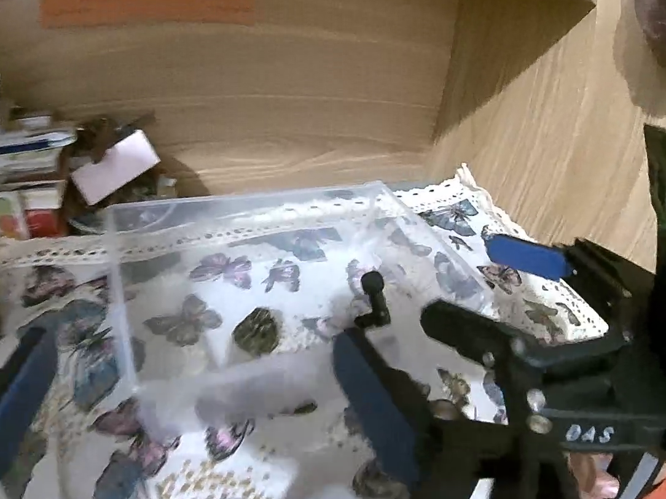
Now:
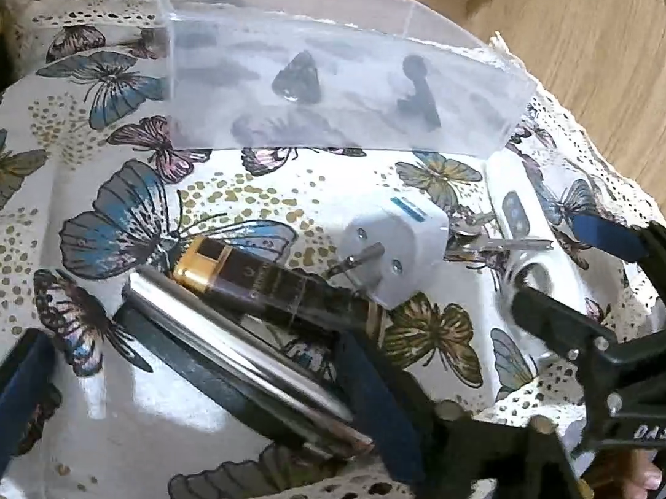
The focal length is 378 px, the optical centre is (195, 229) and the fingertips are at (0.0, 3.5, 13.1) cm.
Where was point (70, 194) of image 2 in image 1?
[73, 487]
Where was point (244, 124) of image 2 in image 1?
[206, 398]
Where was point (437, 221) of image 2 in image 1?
out of view
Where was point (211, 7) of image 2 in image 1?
[168, 231]
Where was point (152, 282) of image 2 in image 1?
out of view
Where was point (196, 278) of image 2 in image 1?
out of view
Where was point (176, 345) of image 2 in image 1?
out of view
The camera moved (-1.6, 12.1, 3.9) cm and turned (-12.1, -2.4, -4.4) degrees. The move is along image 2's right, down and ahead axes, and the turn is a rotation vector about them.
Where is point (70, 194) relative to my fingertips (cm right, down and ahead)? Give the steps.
Match in image 1: (73, 487)
Lens distortion: too large to triangulate
Estimated depth ≈ 16.3 cm
Right of the camera ≈ -5.6 cm
Down from the camera ≈ -1.6 cm
From the fingertips = (right, down, depth) - fingertips = (-5.6, -1.6, 16.3) - (0.0, 3.5, 13.1) = (-5.6, -5.1, 3.2) cm
Would closing now pinch that exact spot? no
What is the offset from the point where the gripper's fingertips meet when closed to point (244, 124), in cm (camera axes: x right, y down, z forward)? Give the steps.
Match in image 1: (206, 398)
Lens distortion: too large to triangulate
Estimated depth ≈ 18.2 cm
Right of the camera ≈ 2.4 cm
Down from the camera ≈ -5.2 cm
From the fingertips = (right, down, depth) - fingertips = (2.4, -5.2, 18.2) - (0.0, 3.5, 13.1) = (2.4, -8.7, 5.1) cm
Would closing now pinch that exact spot? no
